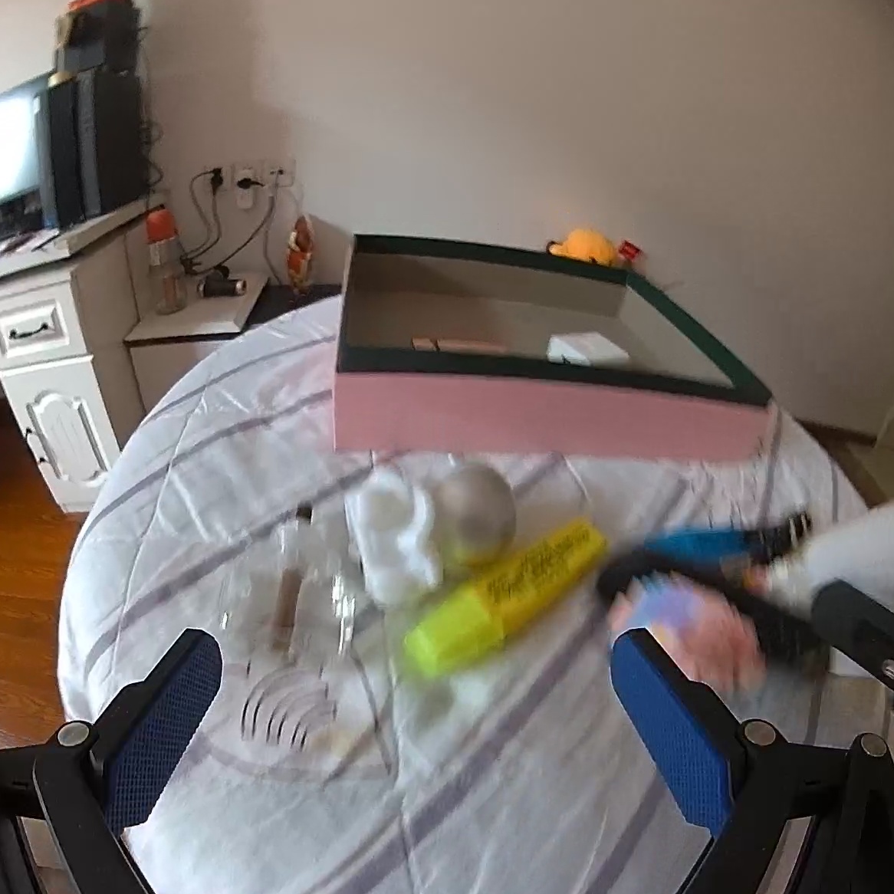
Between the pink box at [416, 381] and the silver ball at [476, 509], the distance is 78 mm.
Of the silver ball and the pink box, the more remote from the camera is the pink box.
